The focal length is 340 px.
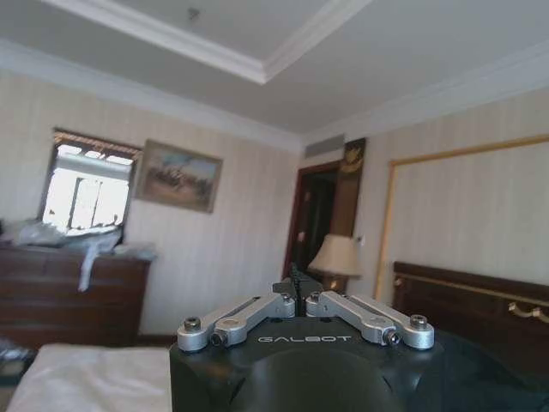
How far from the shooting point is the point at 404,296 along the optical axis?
2.39 metres

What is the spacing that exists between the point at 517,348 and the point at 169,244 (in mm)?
2977

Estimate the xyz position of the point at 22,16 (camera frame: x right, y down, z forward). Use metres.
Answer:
(-1.841, -1.407, 2.437)

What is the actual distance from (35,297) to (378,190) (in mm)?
2868

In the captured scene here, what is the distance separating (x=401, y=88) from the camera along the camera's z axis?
2641 mm

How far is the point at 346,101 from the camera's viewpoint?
9.975 ft

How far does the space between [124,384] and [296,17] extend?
221.2cm

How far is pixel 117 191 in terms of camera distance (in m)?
3.24

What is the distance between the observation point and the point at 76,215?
3077 mm

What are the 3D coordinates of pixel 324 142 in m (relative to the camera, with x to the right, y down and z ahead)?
(0.539, -0.764, 3.771)

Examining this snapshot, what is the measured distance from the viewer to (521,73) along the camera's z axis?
2002 mm

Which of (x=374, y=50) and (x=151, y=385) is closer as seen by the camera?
(x=151, y=385)

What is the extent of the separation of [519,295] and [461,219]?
1.915 feet

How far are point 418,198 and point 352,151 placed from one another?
95.8 cm

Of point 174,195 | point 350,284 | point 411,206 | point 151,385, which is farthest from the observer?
point 174,195

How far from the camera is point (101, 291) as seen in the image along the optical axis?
277.2 cm

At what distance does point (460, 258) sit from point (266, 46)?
6.681 ft

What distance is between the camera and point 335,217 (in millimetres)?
3328

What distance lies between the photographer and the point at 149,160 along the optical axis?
341.3 cm

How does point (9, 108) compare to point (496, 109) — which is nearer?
point (496, 109)

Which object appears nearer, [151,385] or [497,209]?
[151,385]

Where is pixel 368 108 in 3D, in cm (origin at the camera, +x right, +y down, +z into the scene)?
(85.1, -94.3, 311.7)

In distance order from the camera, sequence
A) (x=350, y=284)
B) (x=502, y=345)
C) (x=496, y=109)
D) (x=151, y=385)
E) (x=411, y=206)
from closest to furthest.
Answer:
1. (x=151, y=385)
2. (x=502, y=345)
3. (x=496, y=109)
4. (x=411, y=206)
5. (x=350, y=284)
